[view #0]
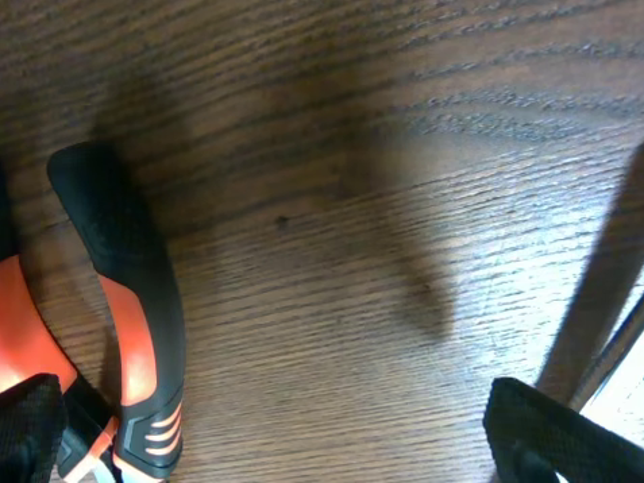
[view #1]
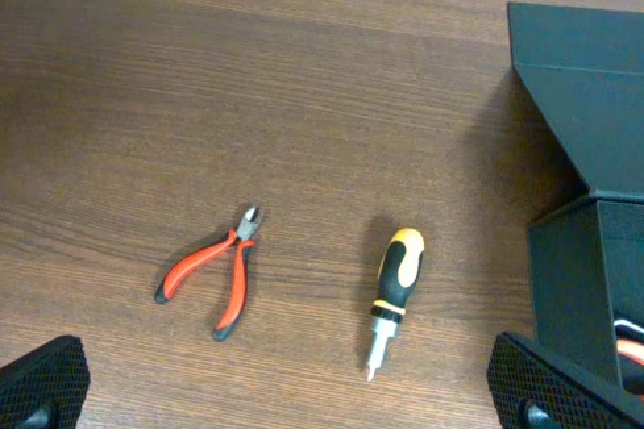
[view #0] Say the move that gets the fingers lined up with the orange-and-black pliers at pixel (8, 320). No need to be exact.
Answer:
The move is 6 centimeters to the left and 1 centimeter up.
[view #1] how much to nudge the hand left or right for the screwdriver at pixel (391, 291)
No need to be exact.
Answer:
8 centimeters to the right, roughly.
